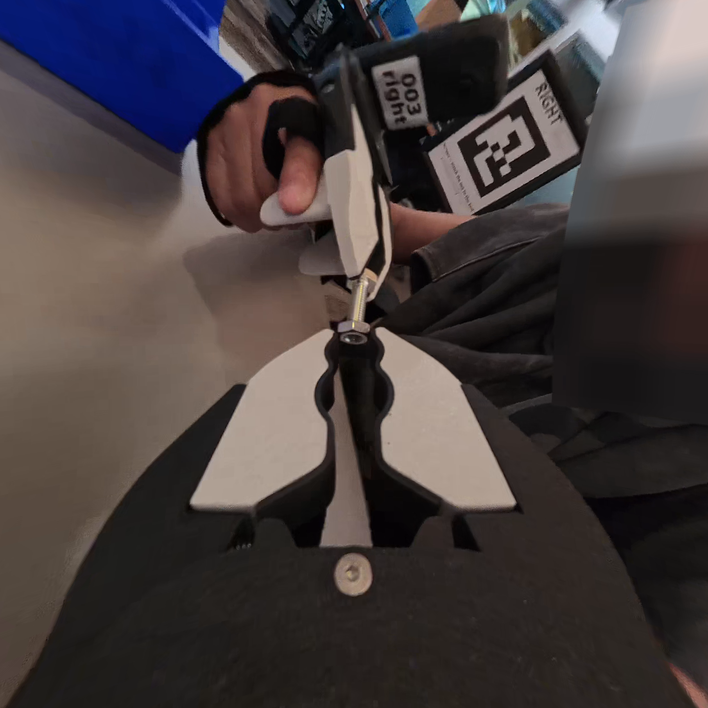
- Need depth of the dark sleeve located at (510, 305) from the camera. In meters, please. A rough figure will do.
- About 0.43 m.
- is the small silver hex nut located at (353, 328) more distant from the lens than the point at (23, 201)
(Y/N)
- N.
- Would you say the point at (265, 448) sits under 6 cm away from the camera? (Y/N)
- N.
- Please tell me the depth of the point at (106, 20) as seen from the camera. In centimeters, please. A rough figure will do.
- About 22 cm.
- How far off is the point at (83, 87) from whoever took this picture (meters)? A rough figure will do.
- About 0.25 m.
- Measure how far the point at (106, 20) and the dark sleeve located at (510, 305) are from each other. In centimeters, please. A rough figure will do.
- About 46 cm.
